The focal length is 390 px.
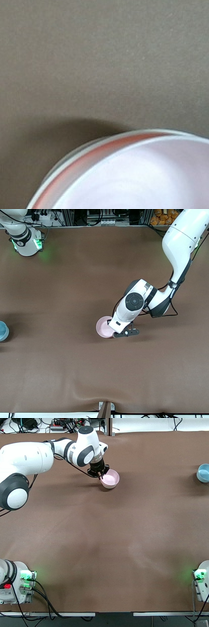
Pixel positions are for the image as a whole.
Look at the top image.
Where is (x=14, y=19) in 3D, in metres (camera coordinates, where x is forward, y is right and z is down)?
(0.183, -0.042, -0.039)

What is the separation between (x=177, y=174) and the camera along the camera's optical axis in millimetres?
188

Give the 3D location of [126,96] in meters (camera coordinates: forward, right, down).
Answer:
(0.200, 0.010, -0.004)

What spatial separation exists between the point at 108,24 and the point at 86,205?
0.286ft

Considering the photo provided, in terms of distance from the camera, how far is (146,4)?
0.199 metres

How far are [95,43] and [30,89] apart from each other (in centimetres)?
3.8

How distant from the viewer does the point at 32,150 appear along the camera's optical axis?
0.190 m

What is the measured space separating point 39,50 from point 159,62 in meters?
0.060

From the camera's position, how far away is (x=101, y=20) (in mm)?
194

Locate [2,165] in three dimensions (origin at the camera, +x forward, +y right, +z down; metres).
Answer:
(0.187, -0.050, 0.030)

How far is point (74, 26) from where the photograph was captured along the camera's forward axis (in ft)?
0.626

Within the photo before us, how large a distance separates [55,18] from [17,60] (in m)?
0.027

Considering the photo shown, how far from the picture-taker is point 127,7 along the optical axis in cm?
19.7

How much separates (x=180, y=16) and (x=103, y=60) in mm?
44

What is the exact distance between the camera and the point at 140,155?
18.4cm

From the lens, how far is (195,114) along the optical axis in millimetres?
210

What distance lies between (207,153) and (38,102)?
8.1cm

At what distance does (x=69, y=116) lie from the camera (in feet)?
0.635
